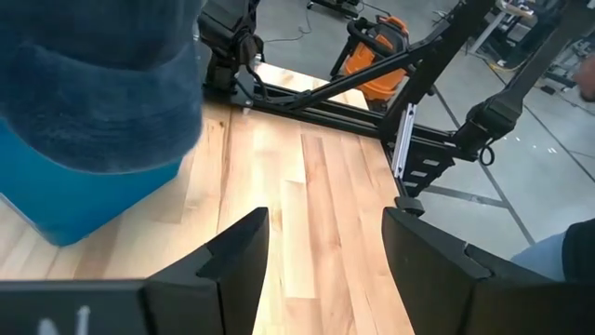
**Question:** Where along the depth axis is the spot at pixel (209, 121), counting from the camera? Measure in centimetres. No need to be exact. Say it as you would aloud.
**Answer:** fifty-three centimetres

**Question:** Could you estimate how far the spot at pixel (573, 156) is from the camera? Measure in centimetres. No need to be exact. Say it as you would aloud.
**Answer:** three hundred thirty-six centimetres

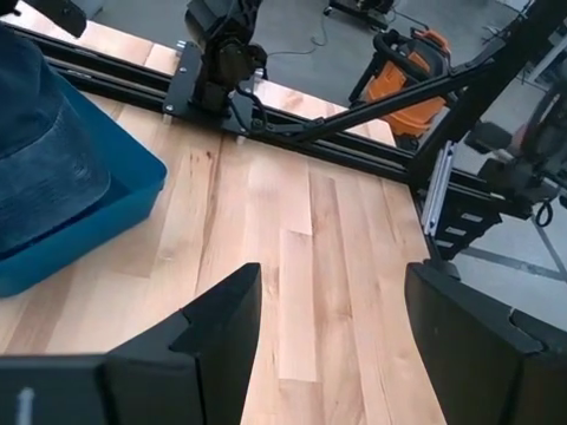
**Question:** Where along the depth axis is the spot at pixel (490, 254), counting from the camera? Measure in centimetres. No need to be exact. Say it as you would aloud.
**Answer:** two hundred twelve centimetres

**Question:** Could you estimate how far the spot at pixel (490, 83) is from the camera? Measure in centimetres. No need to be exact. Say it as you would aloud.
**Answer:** fifty-three centimetres

